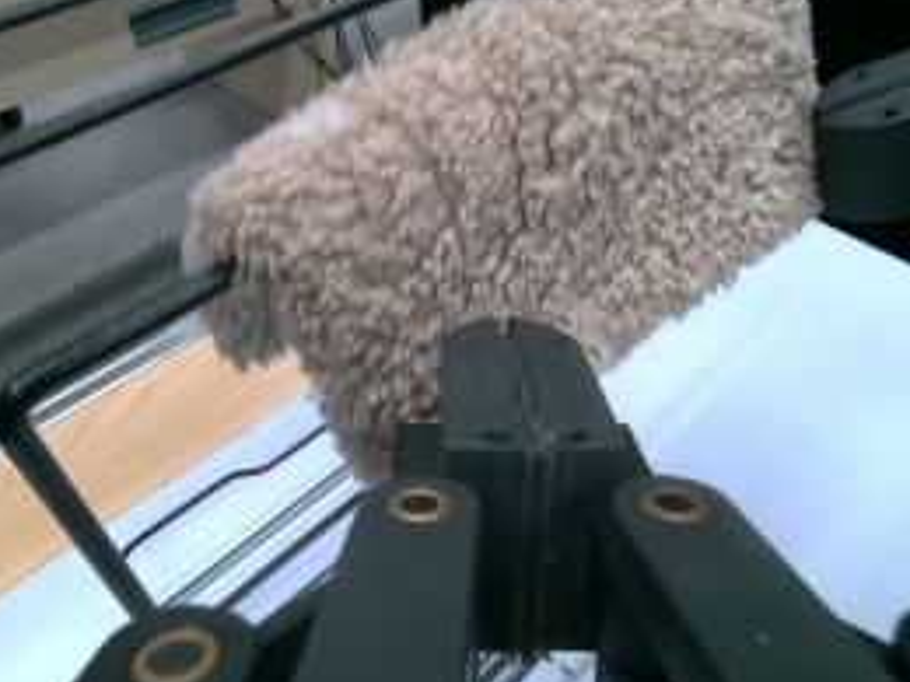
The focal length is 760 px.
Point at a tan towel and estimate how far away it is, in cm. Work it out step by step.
Pixel: (551, 173)
Endpoints: (428, 29), (624, 348)
Apparent size = sqrt((624 - 428)^2 + (348 - 29)^2) = 374 px
Physical size: about 7.0 cm
Depth = focal length * physical size / apparent size = 760 * 7.0 / 374 = 14.2 cm
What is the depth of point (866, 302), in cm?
48.0
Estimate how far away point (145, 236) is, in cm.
151.4
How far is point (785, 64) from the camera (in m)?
0.147
